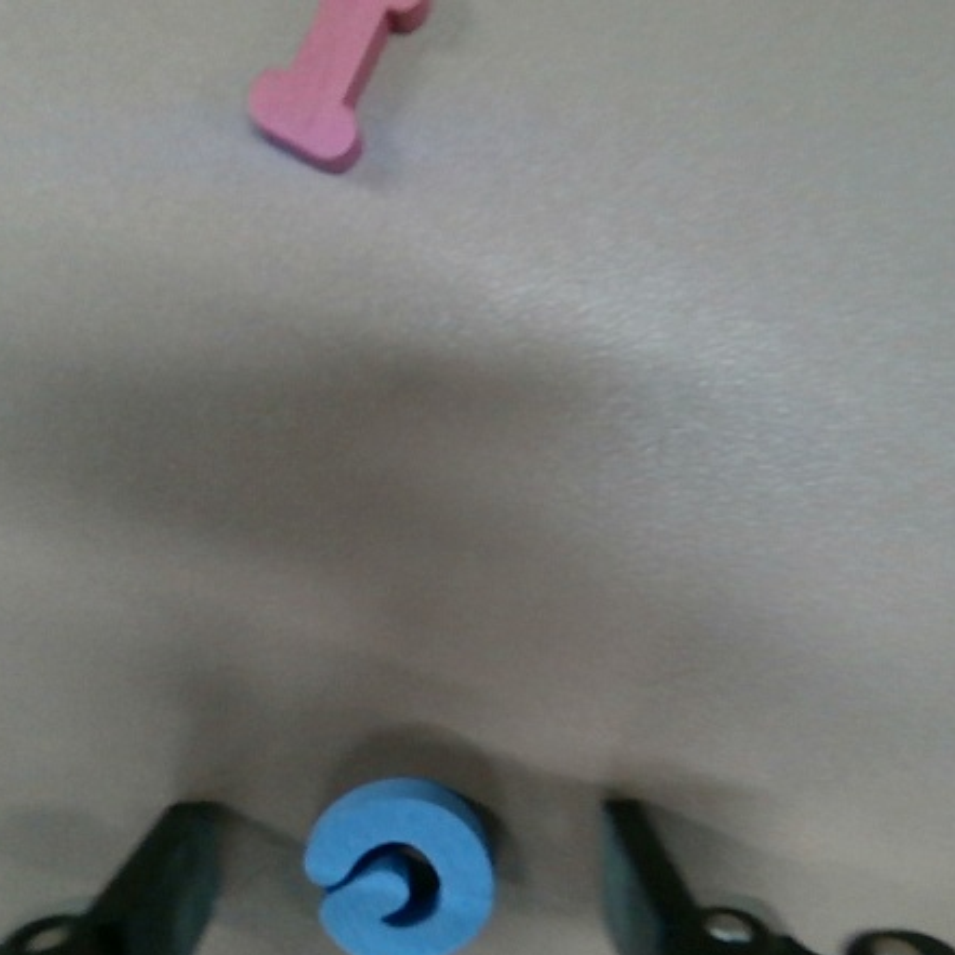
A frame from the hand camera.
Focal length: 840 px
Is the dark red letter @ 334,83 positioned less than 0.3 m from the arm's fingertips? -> Yes
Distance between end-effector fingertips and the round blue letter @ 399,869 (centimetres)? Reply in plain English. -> The distance separating the round blue letter @ 399,869 from the fingertips is 2.6 cm.
